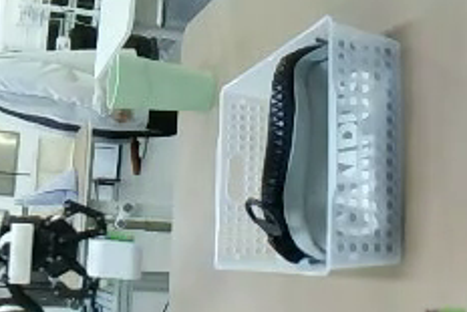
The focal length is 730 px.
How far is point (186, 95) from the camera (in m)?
1.127
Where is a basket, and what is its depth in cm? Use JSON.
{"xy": [363, 153], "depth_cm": 58.6}
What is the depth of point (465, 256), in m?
0.494
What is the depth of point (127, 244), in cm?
95.0
